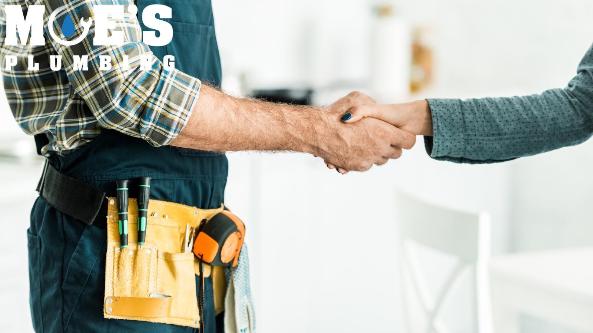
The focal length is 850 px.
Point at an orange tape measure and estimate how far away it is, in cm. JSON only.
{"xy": [221, 240], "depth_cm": 161.6}
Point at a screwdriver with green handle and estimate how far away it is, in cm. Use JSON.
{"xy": [143, 208], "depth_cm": 152.3}
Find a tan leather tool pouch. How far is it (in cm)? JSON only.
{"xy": [156, 267], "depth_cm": 155.4}
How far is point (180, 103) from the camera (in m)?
1.45
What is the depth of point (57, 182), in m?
1.57
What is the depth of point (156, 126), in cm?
144.9
